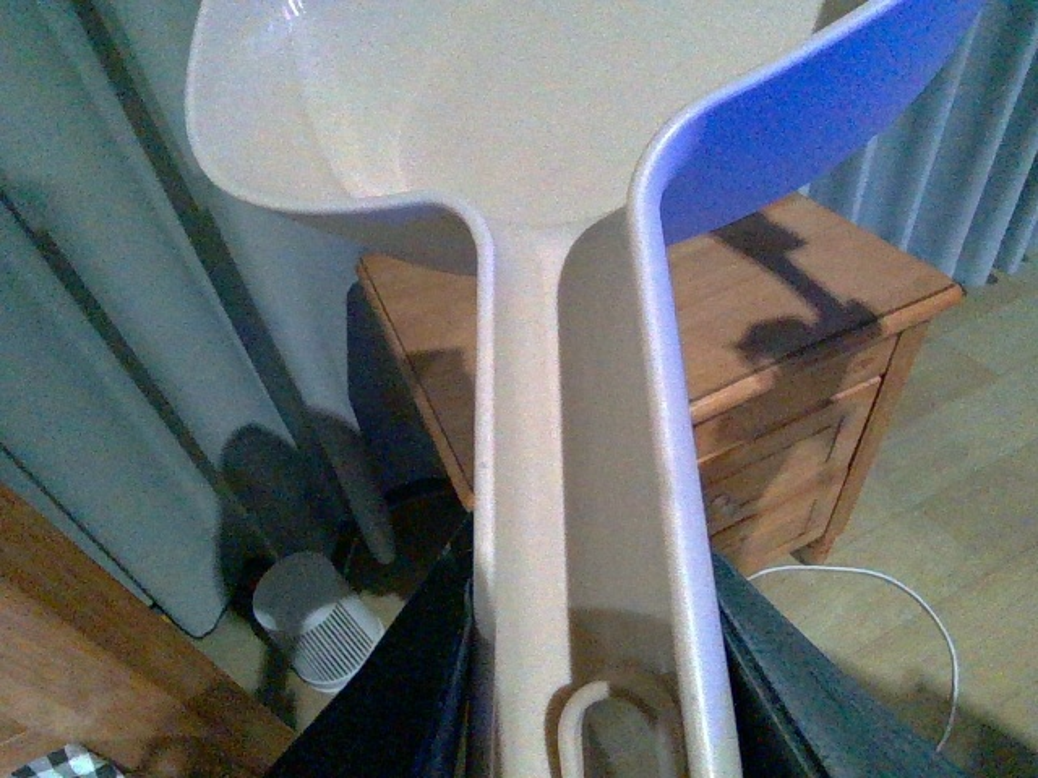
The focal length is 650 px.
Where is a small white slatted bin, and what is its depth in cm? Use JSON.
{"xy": [317, 623], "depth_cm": 77.1}
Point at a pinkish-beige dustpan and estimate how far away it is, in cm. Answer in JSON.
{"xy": [488, 114], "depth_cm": 19.7}
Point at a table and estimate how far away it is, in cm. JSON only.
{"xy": [827, 316], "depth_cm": 56.1}
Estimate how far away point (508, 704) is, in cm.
7.3
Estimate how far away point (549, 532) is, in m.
0.090
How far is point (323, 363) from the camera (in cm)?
76.4
